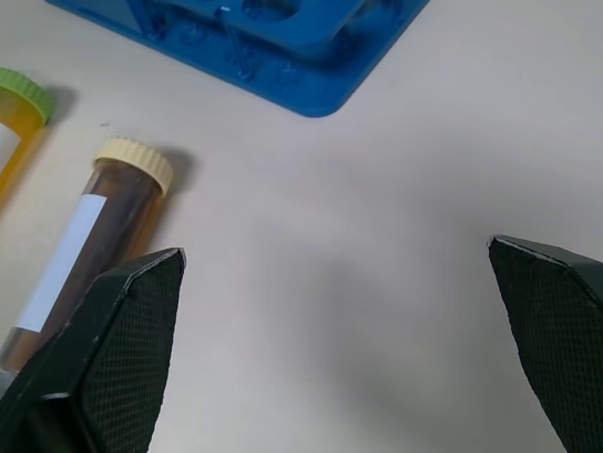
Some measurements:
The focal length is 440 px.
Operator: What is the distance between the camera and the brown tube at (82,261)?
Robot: I'd say 17.3 centimeters.
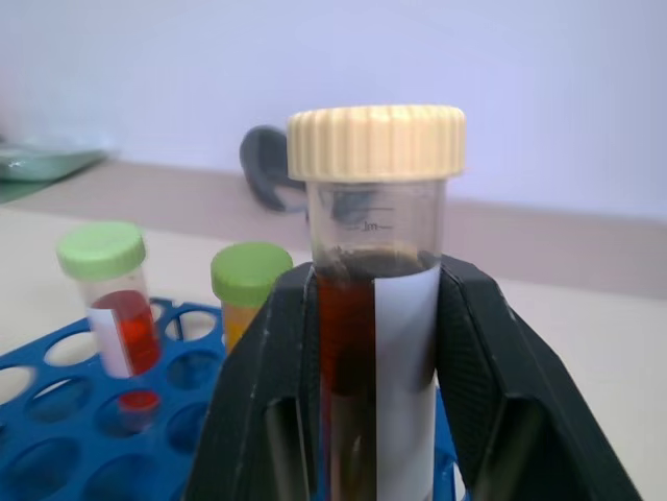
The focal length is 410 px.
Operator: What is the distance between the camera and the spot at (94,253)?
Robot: I'd say 17.7 centimeters.
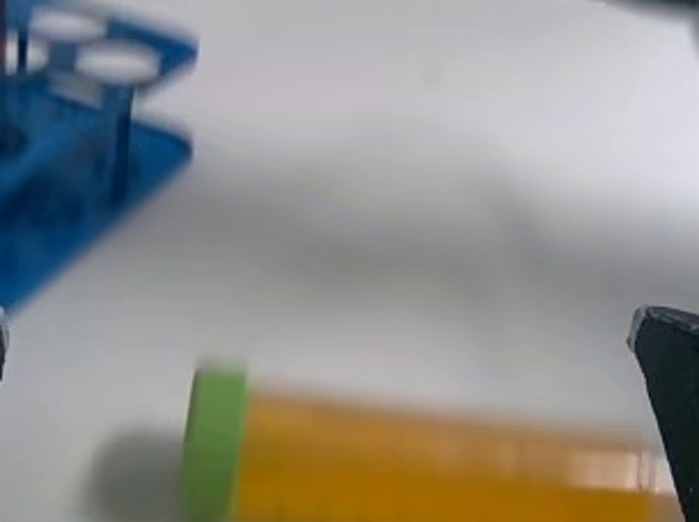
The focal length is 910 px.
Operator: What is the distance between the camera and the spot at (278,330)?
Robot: I'd say 26.4 centimeters.
